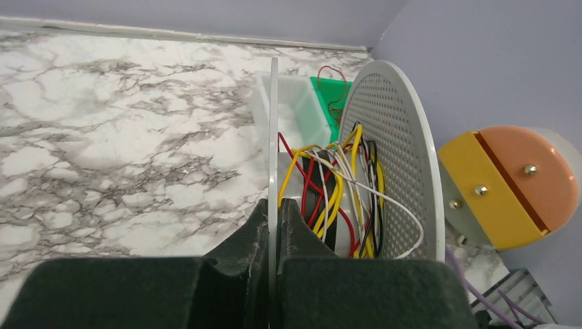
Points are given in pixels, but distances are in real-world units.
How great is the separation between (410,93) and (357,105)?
68 mm

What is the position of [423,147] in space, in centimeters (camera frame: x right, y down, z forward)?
(5.3, -0.8, 12.1)

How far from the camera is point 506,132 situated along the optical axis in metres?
0.56

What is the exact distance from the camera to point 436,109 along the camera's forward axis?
835mm

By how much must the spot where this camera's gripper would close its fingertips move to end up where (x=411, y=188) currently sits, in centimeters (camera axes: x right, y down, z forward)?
(5.9, -1.0, -1.9)

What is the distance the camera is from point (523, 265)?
28.18 inches

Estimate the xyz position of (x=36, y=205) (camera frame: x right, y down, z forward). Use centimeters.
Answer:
(-32.9, 4.8, 37.6)

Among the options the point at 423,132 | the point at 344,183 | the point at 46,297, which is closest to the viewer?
the point at 46,297

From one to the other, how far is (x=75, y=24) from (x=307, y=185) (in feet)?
2.00

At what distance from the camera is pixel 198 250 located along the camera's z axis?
0.43 m

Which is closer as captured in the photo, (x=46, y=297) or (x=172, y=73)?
(x=46, y=297)

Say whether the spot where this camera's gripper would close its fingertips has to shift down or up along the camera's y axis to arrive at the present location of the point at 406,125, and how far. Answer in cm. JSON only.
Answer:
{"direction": "up", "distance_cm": 3.8}

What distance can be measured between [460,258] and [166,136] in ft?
2.14

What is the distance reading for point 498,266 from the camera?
0.69m

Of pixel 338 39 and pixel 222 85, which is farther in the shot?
pixel 338 39

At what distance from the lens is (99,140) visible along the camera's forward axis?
1.471 ft

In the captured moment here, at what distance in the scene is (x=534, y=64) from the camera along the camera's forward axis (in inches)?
25.01

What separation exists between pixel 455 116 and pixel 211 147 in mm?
645

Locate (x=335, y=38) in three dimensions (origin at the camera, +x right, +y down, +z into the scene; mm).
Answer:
(123, -378, 865)

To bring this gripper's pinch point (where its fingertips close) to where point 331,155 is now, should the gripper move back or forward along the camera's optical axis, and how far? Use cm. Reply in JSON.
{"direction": "forward", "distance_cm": 2.4}

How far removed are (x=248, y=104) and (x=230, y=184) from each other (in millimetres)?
190

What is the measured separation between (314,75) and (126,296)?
76.9 cm

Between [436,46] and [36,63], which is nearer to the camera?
[36,63]

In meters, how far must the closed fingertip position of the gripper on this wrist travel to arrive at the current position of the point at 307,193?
0.02

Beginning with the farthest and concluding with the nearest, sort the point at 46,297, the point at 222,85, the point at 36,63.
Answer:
the point at 222,85, the point at 36,63, the point at 46,297

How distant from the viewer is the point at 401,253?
0.14 m

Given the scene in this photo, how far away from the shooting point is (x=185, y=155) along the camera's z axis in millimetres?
496
